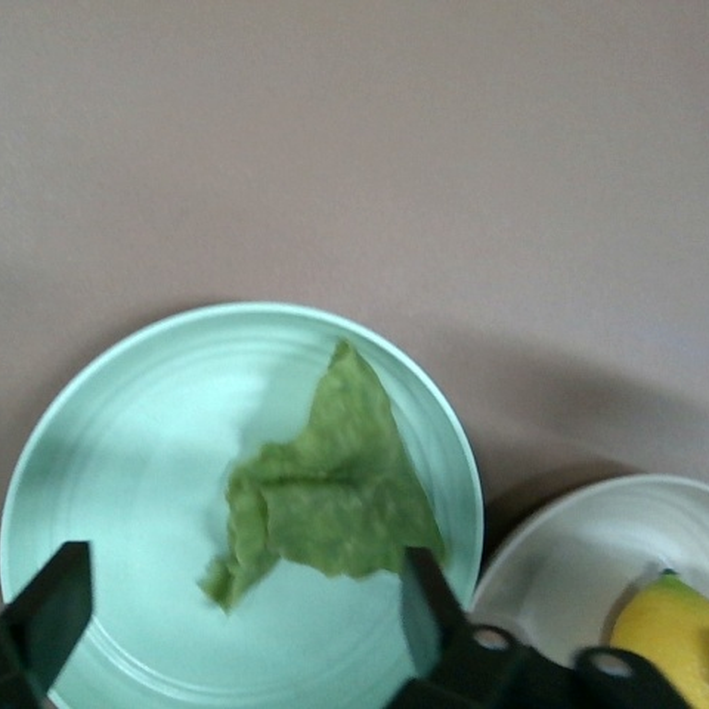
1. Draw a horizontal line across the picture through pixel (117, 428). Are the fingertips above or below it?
Below
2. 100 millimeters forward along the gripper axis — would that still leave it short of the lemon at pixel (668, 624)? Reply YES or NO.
NO
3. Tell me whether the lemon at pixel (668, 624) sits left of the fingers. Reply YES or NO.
NO
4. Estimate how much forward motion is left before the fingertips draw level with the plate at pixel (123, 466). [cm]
About 6.9 centimeters
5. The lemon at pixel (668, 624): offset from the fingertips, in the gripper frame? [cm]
Right 17.0 centimeters; down 5.3 centimeters; forward 6.7 centimeters
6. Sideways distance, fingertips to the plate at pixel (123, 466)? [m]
Left 0.055 meters
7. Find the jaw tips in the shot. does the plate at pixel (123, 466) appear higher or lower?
Higher
